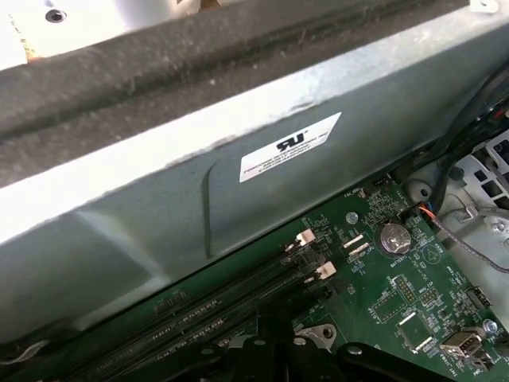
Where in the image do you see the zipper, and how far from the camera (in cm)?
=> I can't tell, because I don't see any zipper.
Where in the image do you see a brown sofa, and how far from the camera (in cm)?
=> I can't answer that: there isn't a brown sofa in the photo.
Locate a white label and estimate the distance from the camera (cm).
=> (x=290, y=146), 8.5 centimeters
